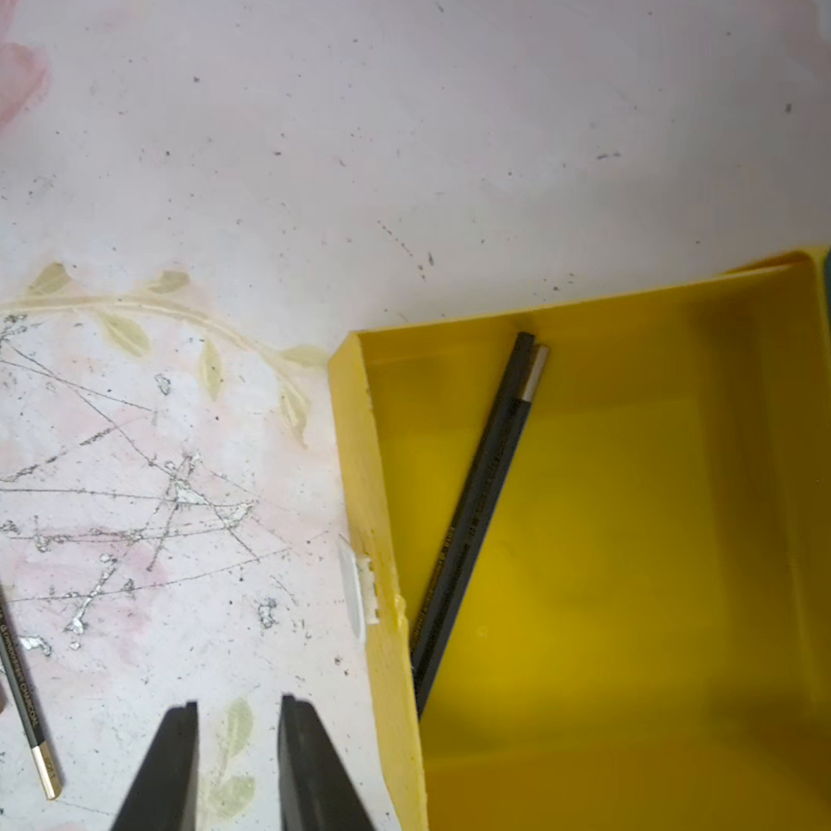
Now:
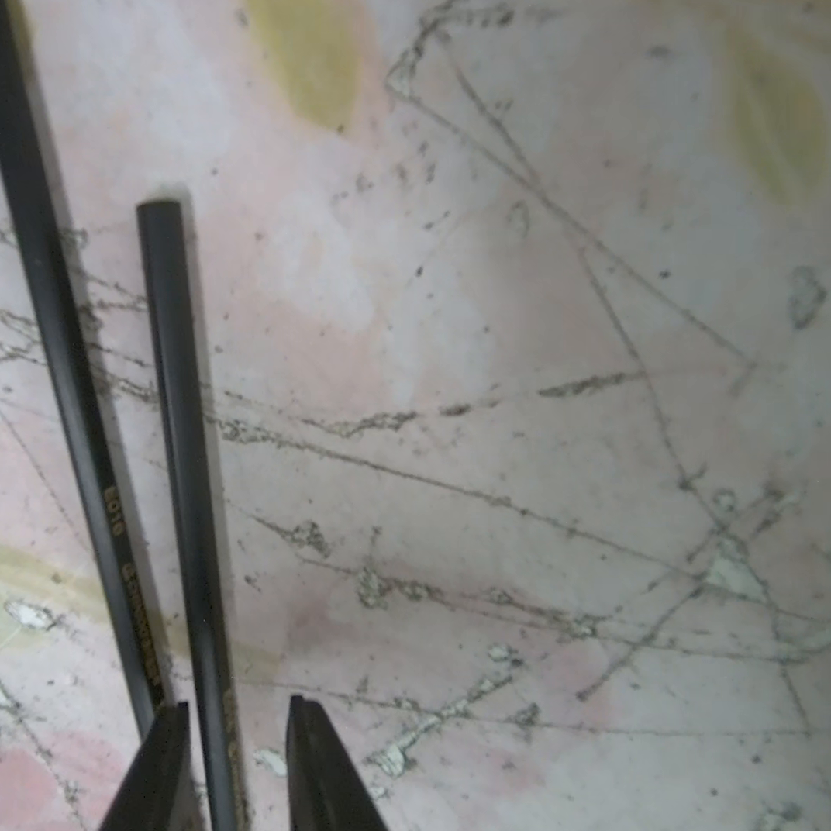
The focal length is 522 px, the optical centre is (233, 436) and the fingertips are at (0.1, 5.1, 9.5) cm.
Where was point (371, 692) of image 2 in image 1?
[56, 593]
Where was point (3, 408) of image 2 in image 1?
out of view
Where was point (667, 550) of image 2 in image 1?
[156, 492]
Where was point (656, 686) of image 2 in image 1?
[180, 555]
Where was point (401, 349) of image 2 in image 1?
[24, 442]
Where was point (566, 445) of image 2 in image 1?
[98, 461]
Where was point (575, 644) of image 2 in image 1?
[136, 545]
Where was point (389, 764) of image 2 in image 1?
[76, 629]
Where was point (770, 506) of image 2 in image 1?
[189, 463]
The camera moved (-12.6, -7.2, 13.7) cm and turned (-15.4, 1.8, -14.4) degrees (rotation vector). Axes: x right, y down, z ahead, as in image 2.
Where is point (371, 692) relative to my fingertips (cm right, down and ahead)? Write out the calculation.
In image 1: (56, 593)
Lens distortion: small
Corrected for the turn = (56, 593) rotated by (15.4, -1.8, 14.4) degrees = (28, 401)
Disparity in x = 28 - 371 = -343 px
Pixels from centre = 28 - 233 = -205 px
Depth = (focal length * move right - pixels from centre * move ahead) / disparity = (522 * (-12.6) - (-205) * 13.7) / (-343) = (-6577.2 - (-2808.5)) / (-343) = -3768.7 / (-343) = 11.0 cm
Right of the camera ≈ 2.9 cm
Down from the camera ≈ 5.0 cm
From the fingertips = (right, down, depth) - fingertips = (2.9, 5.0, 11.0) - (0.1, 5.1, 9.5) = (2.8, -0.1, 1.5) cm
Between the fingers? maybe
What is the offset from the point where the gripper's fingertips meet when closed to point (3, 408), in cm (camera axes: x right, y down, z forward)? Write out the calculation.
In image 1: out of view, so can't triangulate
Depth ≈ 9.8 cm
Right of the camera = (x - centre x) * depth / focal length = (3 - 233) * 9.8 / 522 = -4.3 cm
Down from the camera = (y - centre y) * depth / focal length = (408 - 436) * 9.8 / 522 = -0.5 cm
From the fingertips = (right, down, depth) - fingertips = (-4.3, -0.5, 9.8) - (0.1, 5.1, 9.5) = (-4.4, -5.6, 0.3) cm
Between the fingers? no
